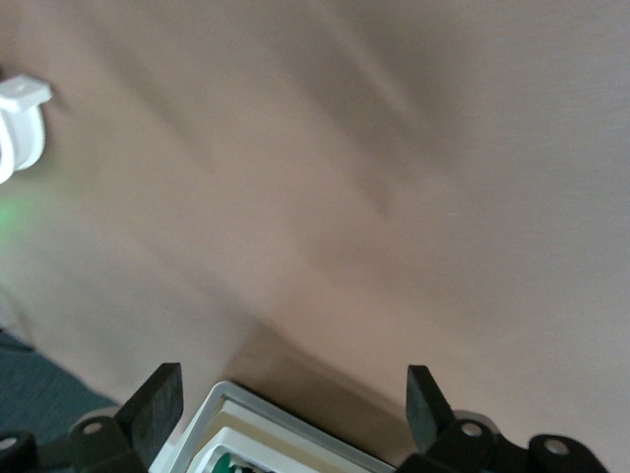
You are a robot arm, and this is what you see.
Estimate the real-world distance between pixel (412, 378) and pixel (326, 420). 32.0 cm
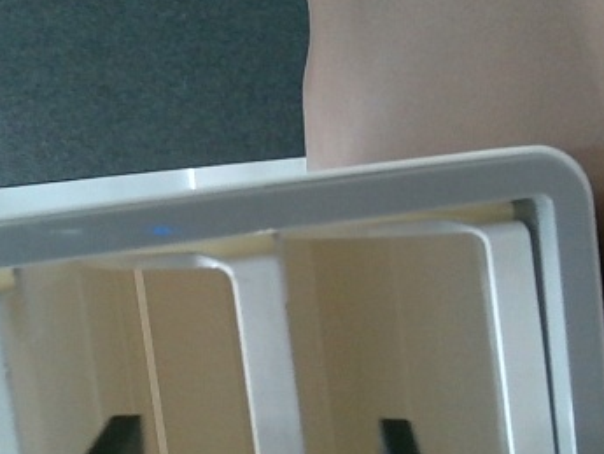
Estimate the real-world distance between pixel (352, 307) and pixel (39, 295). 10.2 cm
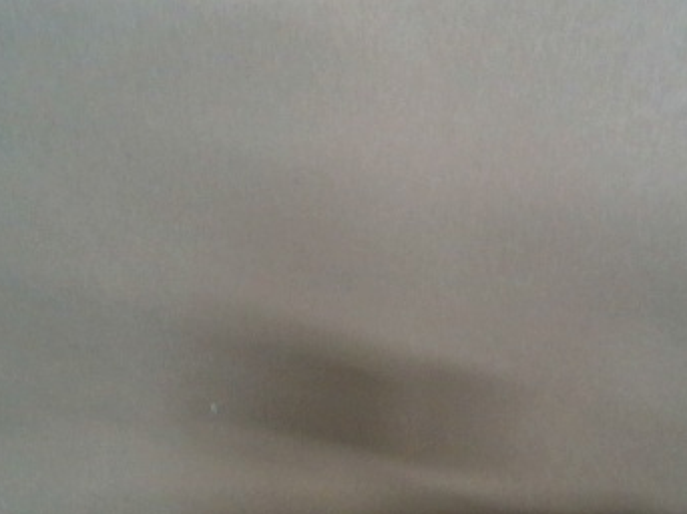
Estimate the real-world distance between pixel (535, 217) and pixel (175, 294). 9.5 cm
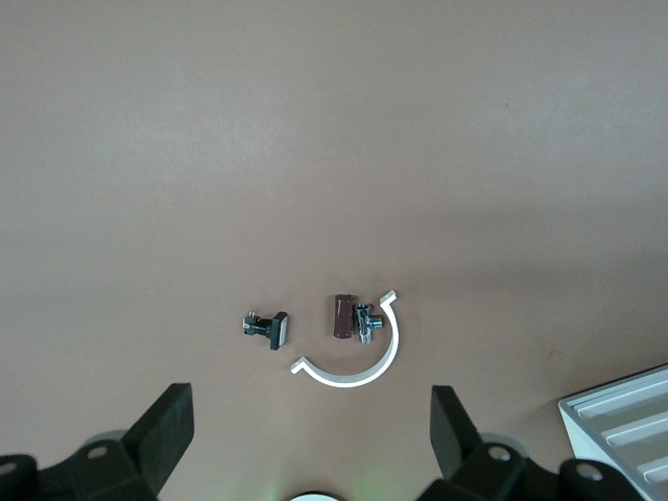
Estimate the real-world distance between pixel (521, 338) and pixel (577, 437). 16.1 cm
